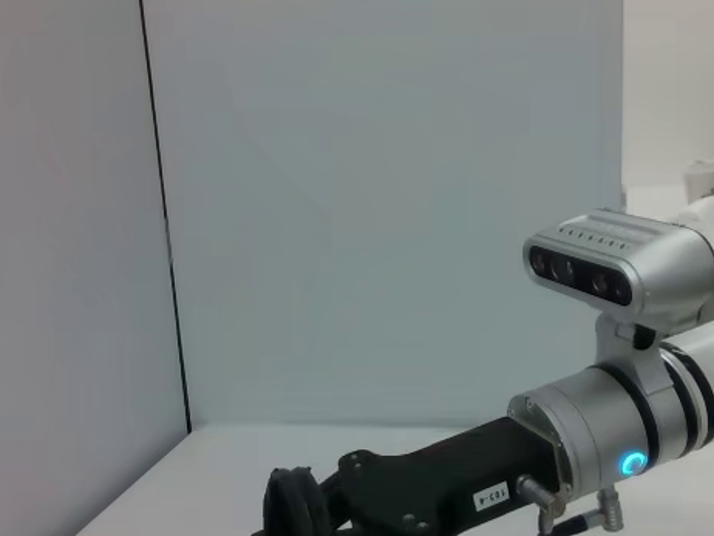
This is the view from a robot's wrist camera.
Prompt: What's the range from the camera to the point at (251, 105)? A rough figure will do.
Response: 79 centimeters

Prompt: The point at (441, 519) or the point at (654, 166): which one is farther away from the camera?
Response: the point at (654, 166)

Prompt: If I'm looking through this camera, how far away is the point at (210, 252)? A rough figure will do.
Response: 83 centimeters

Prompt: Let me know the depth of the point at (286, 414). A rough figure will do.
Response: 86 centimeters

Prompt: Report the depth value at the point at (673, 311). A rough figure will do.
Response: 40 centimeters

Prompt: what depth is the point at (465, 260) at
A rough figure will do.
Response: 79 centimeters

